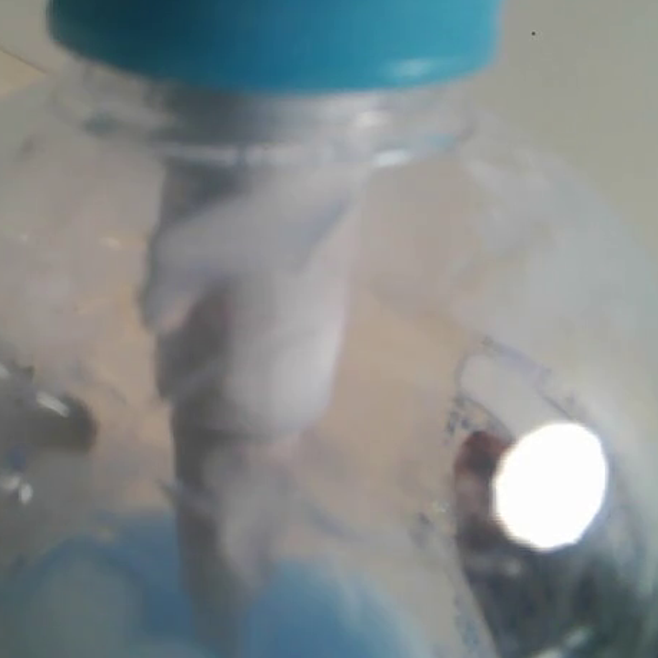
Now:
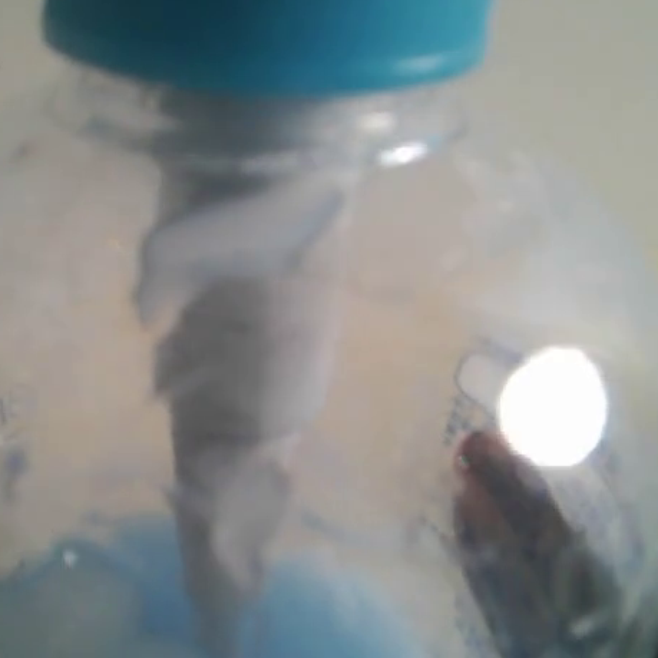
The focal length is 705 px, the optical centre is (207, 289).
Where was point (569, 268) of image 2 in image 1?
out of view
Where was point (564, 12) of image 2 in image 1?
out of view
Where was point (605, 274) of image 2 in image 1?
out of view
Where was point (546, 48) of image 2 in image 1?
out of view
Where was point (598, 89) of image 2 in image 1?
out of view
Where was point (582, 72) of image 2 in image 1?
out of view
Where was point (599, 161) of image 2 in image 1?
out of view
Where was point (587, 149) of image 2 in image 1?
out of view
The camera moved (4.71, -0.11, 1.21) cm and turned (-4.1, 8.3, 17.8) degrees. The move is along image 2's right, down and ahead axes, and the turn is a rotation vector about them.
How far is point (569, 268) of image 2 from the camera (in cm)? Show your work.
In image 1: out of view, so can't triangulate
Depth by eye: about 44.3 cm
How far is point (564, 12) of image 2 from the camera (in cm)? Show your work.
In image 1: out of view, so can't triangulate
Depth by eye: about 43.6 cm
